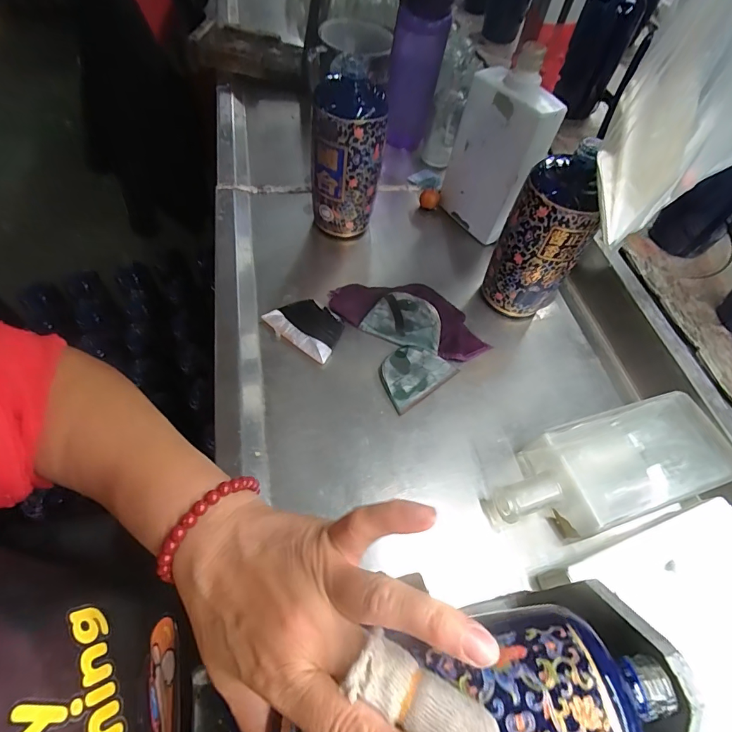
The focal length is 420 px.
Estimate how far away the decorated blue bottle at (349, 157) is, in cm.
49.4
